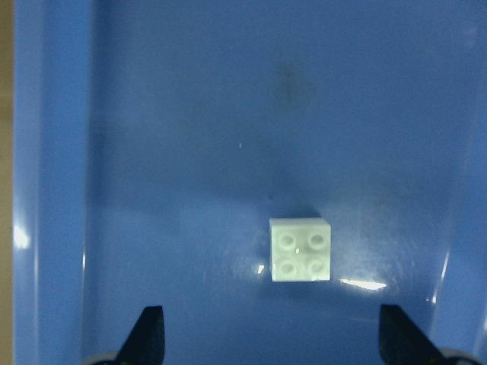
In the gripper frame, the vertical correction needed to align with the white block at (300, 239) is 2.2 cm up.
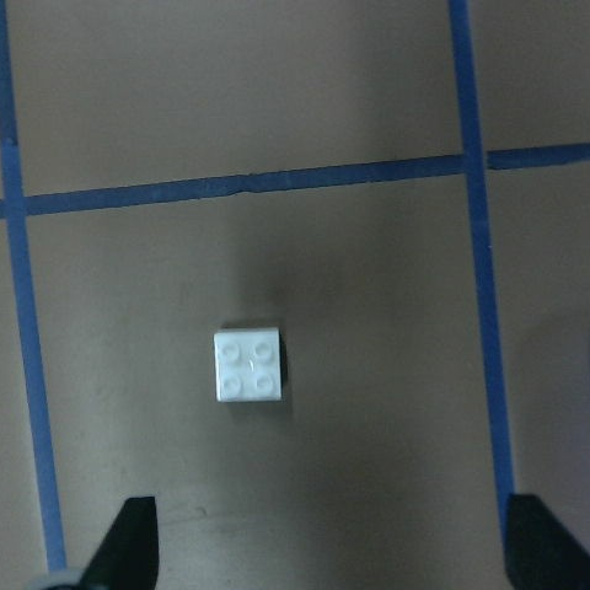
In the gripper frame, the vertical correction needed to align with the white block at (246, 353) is 1.6 cm up.
